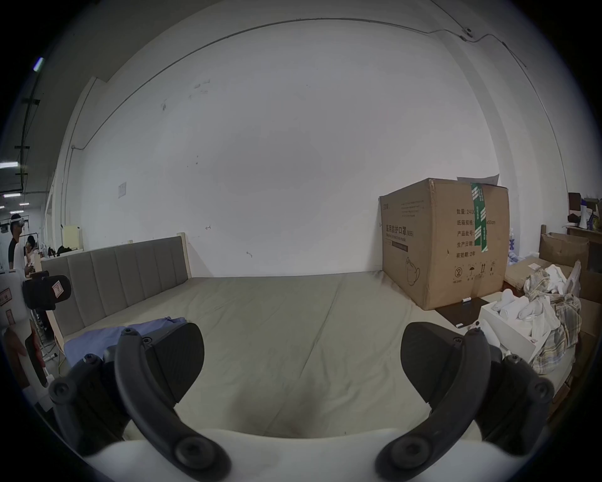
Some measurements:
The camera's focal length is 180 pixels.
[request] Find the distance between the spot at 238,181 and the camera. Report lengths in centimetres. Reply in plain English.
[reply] The spot at 238,181 sits 120.3 centimetres from the camera.
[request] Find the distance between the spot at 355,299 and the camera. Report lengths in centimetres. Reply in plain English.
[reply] The spot at 355,299 sits 75.5 centimetres from the camera.
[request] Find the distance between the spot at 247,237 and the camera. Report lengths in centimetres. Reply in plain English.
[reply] The spot at 247,237 sits 124.3 centimetres from the camera.
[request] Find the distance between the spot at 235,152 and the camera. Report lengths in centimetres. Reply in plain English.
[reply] The spot at 235,152 sits 118.0 centimetres from the camera.
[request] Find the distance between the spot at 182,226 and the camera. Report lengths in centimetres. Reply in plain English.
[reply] The spot at 182,226 sits 129.6 centimetres from the camera.
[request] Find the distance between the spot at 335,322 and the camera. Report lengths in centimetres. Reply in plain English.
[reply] The spot at 335,322 sits 58.5 centimetres from the camera.
